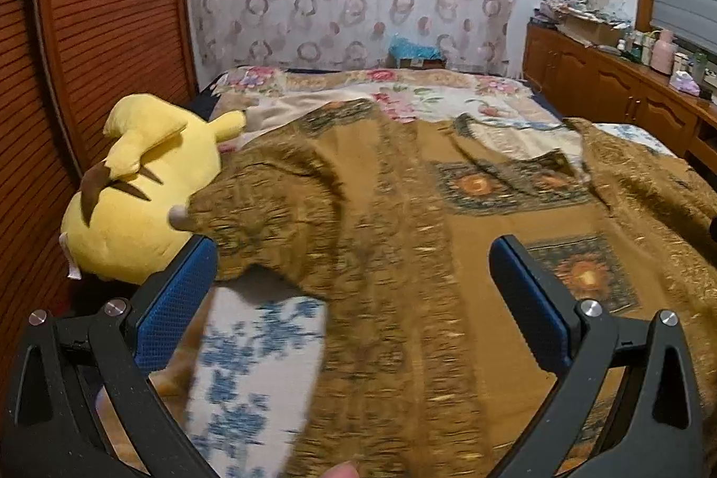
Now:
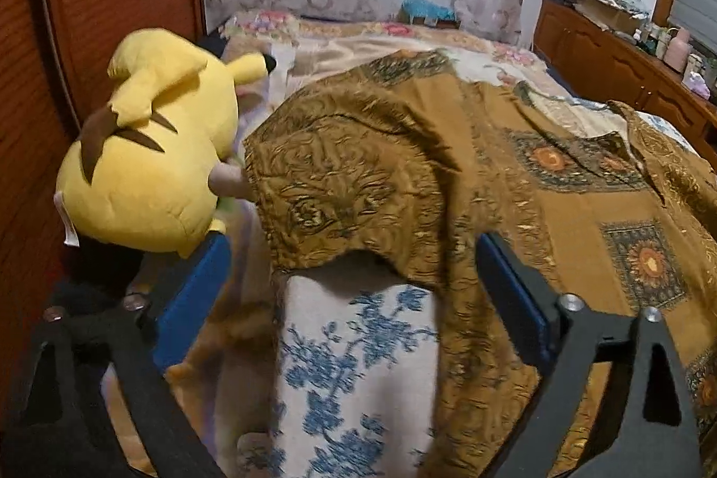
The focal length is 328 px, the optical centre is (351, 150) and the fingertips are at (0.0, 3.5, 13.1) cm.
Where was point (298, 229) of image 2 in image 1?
[220, 251]
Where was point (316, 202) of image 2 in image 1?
[233, 230]
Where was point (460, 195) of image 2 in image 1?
[346, 222]
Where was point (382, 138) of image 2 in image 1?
[294, 180]
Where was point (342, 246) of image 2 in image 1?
[244, 263]
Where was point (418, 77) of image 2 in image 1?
[339, 125]
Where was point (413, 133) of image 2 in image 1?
[320, 174]
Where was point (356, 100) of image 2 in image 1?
[278, 150]
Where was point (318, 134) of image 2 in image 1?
[240, 179]
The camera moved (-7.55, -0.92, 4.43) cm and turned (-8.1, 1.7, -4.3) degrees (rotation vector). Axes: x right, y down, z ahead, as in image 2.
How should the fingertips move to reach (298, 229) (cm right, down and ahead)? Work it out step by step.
Match in image 1: (220, 251)
Lens distortion: too large to triangulate
Depth ≈ 17.3 cm
Right of the camera ≈ -2.9 cm
Down from the camera ≈ 4.3 cm
From the fingertips = (right, down, depth) − fingertips = (-2.9, 4.3, 17.3) − (0.0, 3.5, 13.1) = (-2.9, 0.8, 4.2) cm
Between the fingers? no
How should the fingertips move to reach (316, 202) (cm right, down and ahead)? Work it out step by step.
Match in image 1: (233, 230)
Lens distortion: too large to triangulate
Depth ≈ 17.9 cm
Right of the camera = (x − centre x) × depth ÷ focal length = (316 − 351) × 17.9 ÷ 328 = -1.9 cm
Down from the camera = (y − centre y) × depth ÷ focal length = (202 − 150) × 17.9 ÷ 328 = 2.8 cm
From the fingertips = (right, down, depth) − fingertips = (-1.9, 2.8, 17.9) − (0.0, 3.5, 13.1) = (-1.9, -0.7, 4.8) cm
Between the fingers? no
